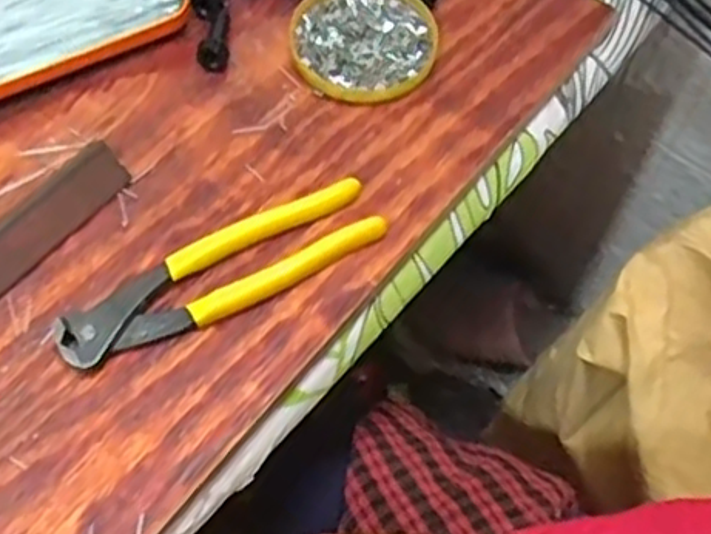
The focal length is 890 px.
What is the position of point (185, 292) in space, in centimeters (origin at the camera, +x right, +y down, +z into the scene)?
(-8.4, 1.3, 43.9)

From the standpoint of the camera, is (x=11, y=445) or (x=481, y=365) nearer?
(x=11, y=445)

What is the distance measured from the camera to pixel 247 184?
47.5 cm

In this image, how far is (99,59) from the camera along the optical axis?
51.1 centimetres

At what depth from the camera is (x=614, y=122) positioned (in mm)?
957

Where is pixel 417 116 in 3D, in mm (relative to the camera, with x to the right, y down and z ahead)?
(35, -84, 499)

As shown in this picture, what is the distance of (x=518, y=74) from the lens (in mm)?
516

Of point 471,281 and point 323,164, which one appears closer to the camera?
point 323,164

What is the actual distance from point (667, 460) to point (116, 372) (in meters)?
0.478

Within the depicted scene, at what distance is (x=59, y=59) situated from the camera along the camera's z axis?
50.0 centimetres

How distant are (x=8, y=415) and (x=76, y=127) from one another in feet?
0.550

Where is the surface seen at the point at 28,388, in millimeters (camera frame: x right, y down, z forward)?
(-153, 57, 417)

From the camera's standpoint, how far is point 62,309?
437 mm

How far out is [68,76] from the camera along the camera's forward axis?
50.7 centimetres

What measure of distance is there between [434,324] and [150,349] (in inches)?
33.14

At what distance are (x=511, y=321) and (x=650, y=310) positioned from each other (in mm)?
571

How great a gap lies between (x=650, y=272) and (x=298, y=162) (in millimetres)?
325

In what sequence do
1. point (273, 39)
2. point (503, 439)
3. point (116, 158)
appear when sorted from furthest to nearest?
point (503, 439)
point (273, 39)
point (116, 158)

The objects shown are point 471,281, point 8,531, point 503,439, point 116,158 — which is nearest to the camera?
point 8,531

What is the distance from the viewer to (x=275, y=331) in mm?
435

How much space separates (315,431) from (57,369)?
81.1 centimetres

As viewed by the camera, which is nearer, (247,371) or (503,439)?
(247,371)

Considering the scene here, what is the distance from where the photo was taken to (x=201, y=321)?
0.428 metres
